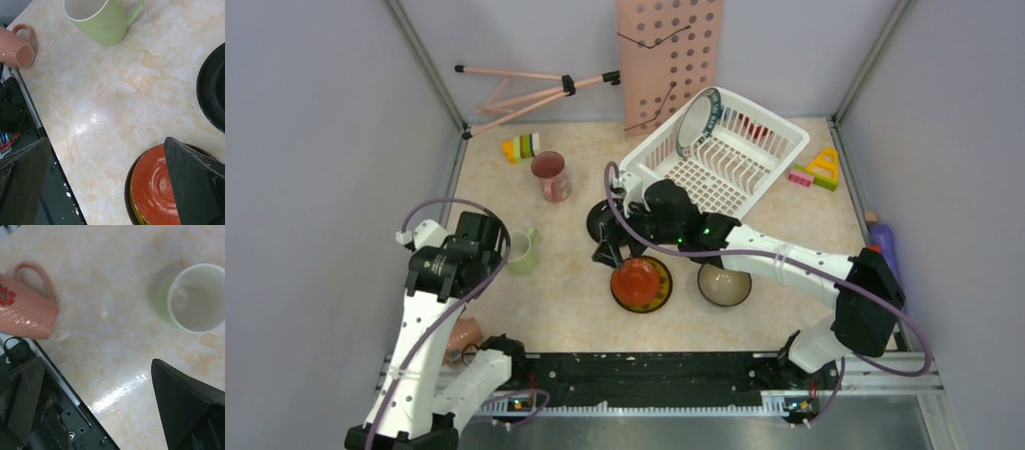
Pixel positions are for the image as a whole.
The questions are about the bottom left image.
end effector tip to the pink cup @ x=13, y=307 distance: 6.4in
left or right the upright green mug @ x=200, y=297: right
the upright green mug @ x=200, y=297 distance along gripper axis: 6.5in
